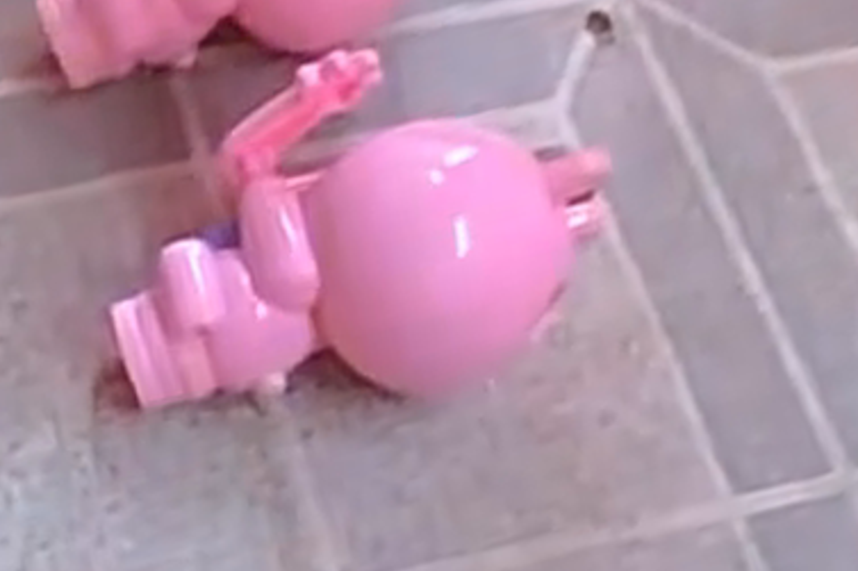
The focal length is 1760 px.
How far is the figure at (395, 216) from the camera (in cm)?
36.3
